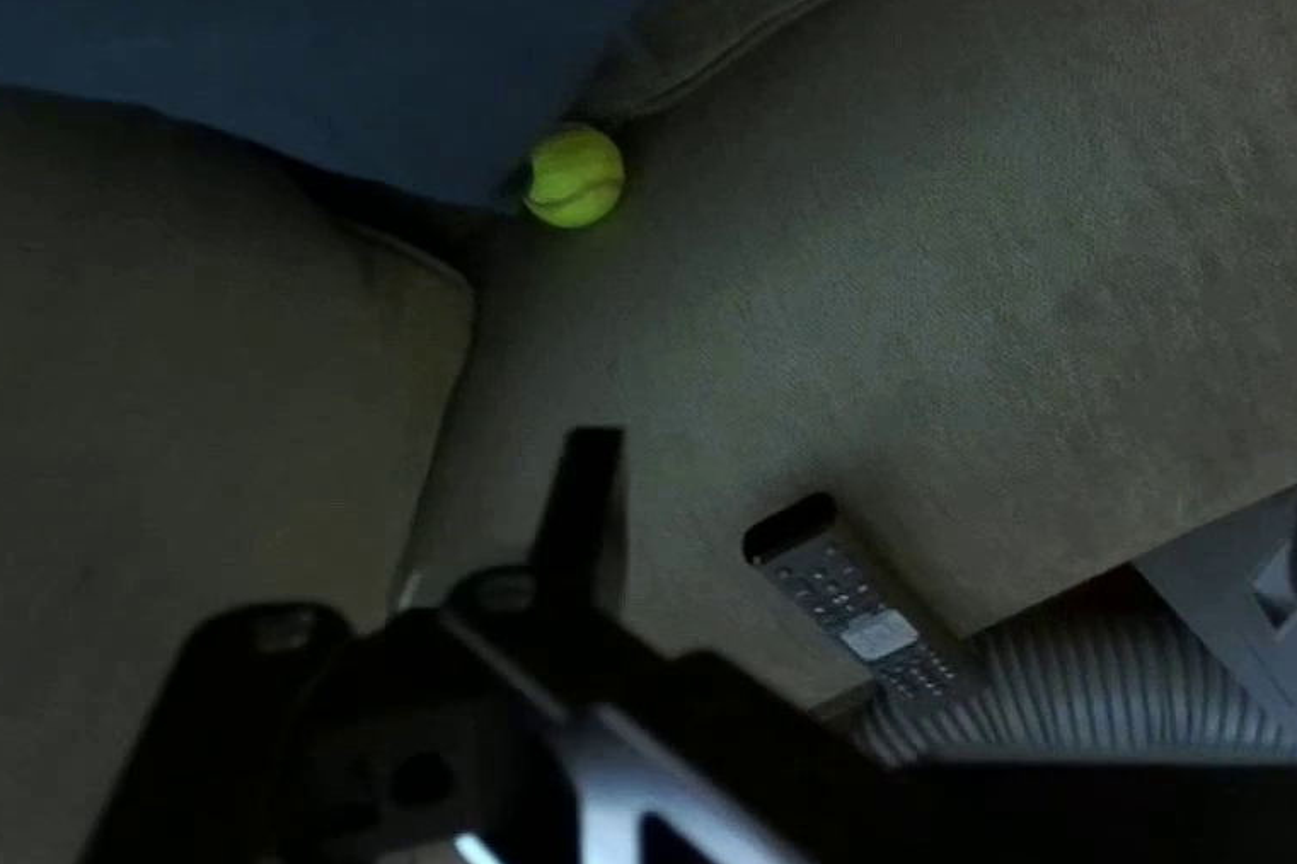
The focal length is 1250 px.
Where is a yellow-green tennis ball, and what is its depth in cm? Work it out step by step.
Position in the image: (575, 176)
Edge pixels: (565, 229), (587, 124)
Size in pixels = √((587 - 565)² + (229 - 124)²) = 107 px
Real size ≈ 6.3 cm
Depth = focal length × real size / size in pixels = 1250 × 6.3 / 107 = 73.6 cm
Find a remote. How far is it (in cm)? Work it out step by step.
Position in the image: (864, 610)
Edge pixels: (830, 640), (895, 574)
Size in pixels = √((895 - 830)² + (640 - 574)²) = 93 px
Real size ≈ 4.6 cm
Depth = focal length × real size / size in pixels = 1250 × 4.6 / 93 = 61.8 cm
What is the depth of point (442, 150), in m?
0.540
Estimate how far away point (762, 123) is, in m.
0.698
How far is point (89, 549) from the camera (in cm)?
51.7
